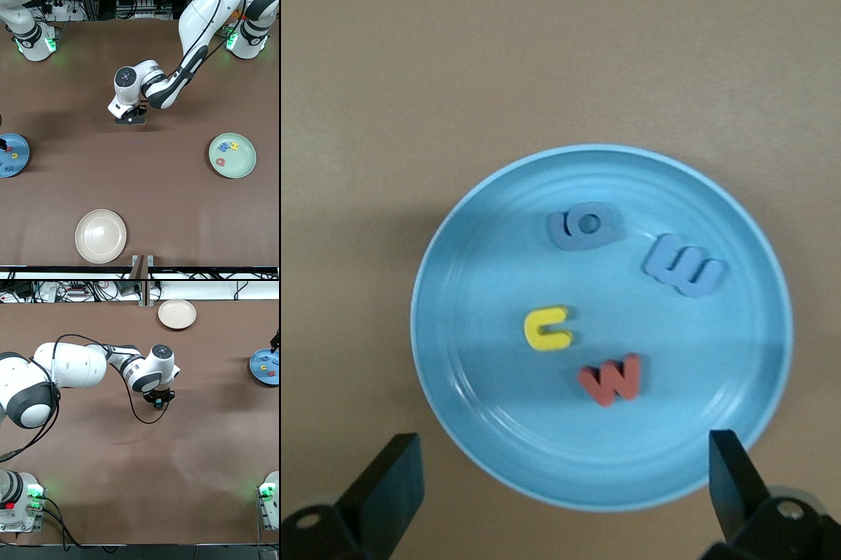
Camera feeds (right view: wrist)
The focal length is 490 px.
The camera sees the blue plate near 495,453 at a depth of 27.0 cm.
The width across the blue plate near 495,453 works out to 19.4 cm.
